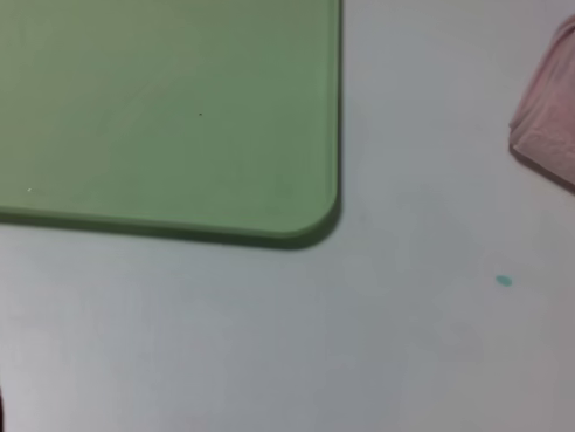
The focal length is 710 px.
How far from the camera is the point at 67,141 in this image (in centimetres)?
40.7

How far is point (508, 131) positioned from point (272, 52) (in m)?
0.157

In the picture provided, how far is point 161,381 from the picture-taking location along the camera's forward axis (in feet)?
1.136

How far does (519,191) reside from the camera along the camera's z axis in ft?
1.403

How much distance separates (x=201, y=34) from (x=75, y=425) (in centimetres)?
25.5

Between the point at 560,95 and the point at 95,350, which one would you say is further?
the point at 560,95

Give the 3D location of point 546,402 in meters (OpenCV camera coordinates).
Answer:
(0.127, 0.091, 0.363)

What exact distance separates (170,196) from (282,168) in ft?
0.221

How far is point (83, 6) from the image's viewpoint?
0.462m

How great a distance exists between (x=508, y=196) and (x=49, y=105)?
27.7 centimetres

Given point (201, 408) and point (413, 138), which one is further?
point (413, 138)

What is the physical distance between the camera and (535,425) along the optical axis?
357mm

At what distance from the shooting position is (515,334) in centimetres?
38.1

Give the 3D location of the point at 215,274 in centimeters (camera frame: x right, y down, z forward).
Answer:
(-3.8, 3.1, 37.8)

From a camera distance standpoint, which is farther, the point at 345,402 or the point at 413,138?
the point at 413,138

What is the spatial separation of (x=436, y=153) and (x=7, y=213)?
251mm

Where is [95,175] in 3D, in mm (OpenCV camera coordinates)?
(-108, -23, 397)

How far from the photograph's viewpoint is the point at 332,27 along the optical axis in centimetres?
47.6

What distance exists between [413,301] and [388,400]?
56 mm

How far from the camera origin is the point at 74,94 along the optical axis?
0.425 meters

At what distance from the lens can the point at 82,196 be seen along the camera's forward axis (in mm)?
389
